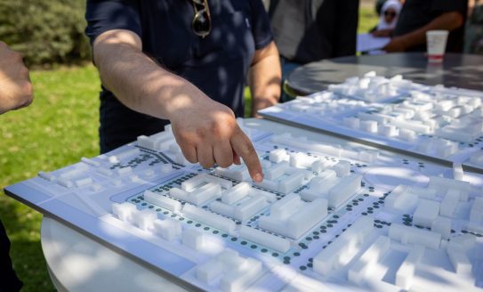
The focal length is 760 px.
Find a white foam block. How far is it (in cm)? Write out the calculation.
Pixel: (342, 247)
Endpoints: (315, 271), (372, 219)
Size in pixels = √((372 - 315)² + (271 - 219)²) = 77 px
Real size ≈ 10.1 cm
Distance = focal length · real size / size in pixels = 760 · 10.1 / 77 = 99.7 cm
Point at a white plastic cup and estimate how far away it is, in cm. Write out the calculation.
Pixel: (436, 44)
Endpoints: (435, 62), (438, 30)
Size in pixels = √((438 - 435)² + (62 - 30)²) = 32 px
Real size ≈ 9.4 cm
Distance = focal length · real size / size in pixels = 760 · 9.4 / 32 = 223.2 cm
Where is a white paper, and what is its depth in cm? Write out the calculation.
Pixel: (371, 42)
Endpoints: (358, 43), (390, 41)
Size in pixels = √((390 - 358)² + (43 - 41)²) = 32 px
Real size ≈ 12.7 cm
Distance = focal length · real size / size in pixels = 760 · 12.7 / 32 = 301.6 cm
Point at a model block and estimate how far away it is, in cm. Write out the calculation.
Pixel: (293, 216)
Endpoints: (259, 224), (326, 208)
Size in pixels = √((326 - 259)² + (224 - 208)²) = 69 px
Real size ≈ 9.7 cm
Distance = focal length · real size / size in pixels = 760 · 9.7 / 69 = 106.8 cm
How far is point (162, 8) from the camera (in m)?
1.58
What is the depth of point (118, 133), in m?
1.69
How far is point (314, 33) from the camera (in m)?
2.61
